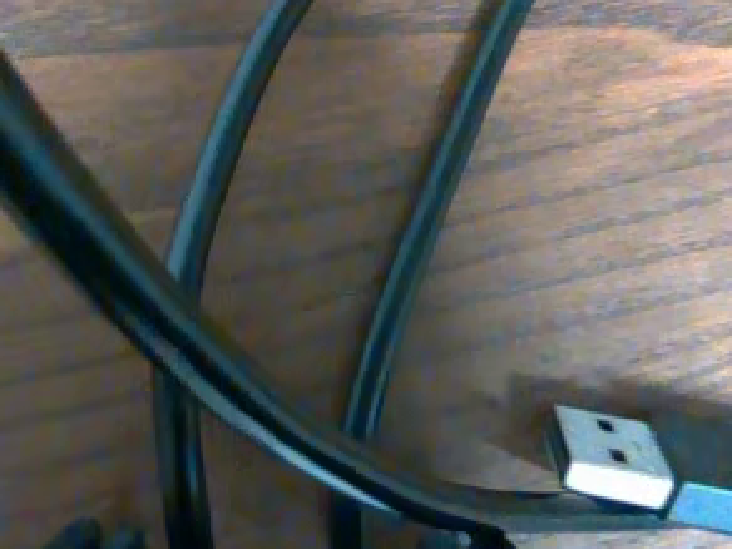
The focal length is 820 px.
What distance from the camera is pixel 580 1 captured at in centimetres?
11.5

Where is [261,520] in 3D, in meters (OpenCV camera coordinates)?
(-0.013, 0.031, 0.100)

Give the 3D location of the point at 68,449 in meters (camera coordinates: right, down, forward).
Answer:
(-0.036, 0.021, 0.096)

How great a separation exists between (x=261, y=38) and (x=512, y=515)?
6.7 centimetres

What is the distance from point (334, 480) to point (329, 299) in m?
0.024

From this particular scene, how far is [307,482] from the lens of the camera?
10.2cm

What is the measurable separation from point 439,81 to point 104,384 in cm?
5.8

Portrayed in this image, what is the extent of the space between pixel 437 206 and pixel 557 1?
0.112ft

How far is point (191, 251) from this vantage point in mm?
100

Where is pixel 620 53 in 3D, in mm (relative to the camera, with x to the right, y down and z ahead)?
(34, -30, 116)

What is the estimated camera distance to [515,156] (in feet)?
0.364

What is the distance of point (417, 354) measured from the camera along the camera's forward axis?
4.18 inches

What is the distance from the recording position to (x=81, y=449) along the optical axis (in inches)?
3.78

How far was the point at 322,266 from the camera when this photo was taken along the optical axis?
104 mm

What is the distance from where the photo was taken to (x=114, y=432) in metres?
0.097

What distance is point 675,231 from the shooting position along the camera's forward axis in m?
0.115

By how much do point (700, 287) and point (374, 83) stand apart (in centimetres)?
5.2

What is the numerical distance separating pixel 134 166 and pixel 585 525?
72mm
